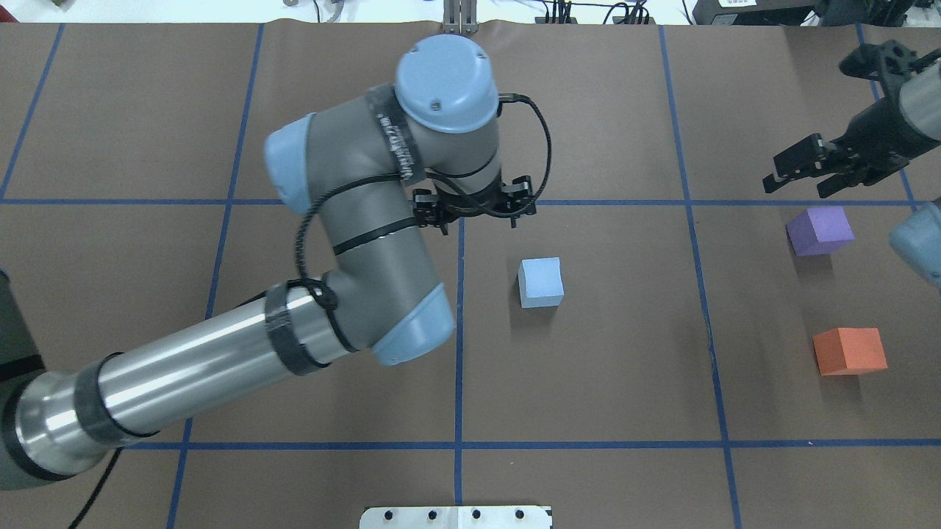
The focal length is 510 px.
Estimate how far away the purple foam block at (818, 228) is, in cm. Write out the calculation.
Physical size ≈ 7.0 cm
Opposite edges: (811, 208), (826, 249)
Size in the image = √((826 − 811)² + (249 − 208)²) = 44 px
Distance = focal length × physical size ÷ size in the image = 510 × 7.0 ÷ 44 = 81.1 cm
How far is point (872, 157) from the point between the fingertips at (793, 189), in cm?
12.7
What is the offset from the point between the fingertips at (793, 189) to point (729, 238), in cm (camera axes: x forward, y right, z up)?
18.8, 0.7, -5.7
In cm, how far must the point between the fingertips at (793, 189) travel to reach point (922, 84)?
19.9
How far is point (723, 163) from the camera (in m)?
0.932
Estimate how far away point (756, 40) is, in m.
1.032
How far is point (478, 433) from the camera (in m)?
0.763
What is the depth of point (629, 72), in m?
1.005
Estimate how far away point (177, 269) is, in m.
0.849
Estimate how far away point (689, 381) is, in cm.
79.3
